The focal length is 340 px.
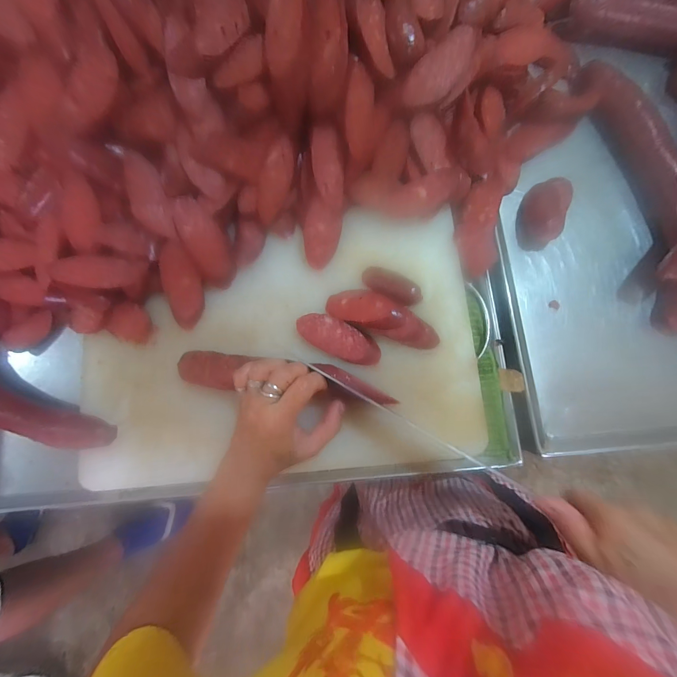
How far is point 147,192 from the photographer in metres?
0.353

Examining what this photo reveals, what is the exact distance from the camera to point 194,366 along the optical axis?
34.9 centimetres

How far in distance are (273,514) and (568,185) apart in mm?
1210

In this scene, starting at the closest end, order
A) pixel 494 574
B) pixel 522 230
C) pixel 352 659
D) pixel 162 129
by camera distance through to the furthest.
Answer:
pixel 352 659
pixel 494 574
pixel 162 129
pixel 522 230

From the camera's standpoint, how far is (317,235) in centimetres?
38.3

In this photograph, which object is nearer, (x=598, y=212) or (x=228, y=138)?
(x=228, y=138)

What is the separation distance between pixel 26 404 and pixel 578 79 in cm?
77.5

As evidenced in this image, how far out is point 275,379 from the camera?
0.298m

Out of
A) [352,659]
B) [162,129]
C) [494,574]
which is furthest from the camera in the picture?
[162,129]

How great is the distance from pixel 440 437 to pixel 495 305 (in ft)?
0.518

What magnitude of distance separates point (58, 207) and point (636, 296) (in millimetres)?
640

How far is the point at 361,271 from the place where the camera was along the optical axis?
0.385 metres

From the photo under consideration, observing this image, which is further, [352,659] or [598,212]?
[598,212]

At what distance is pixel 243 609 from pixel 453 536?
1.209 meters

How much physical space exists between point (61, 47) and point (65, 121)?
0.220ft

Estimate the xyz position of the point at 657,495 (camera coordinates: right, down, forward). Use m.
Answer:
(1.068, 0.525, 1.129)

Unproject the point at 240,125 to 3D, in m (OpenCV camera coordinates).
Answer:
(-0.101, -0.219, 0.347)

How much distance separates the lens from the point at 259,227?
392 millimetres

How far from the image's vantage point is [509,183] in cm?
39.9

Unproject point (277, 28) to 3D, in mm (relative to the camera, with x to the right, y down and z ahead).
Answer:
(-55, -278, 302)

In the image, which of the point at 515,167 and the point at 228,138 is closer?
the point at 228,138

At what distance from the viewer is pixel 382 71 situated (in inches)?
13.18

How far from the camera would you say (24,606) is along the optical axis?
2.723ft
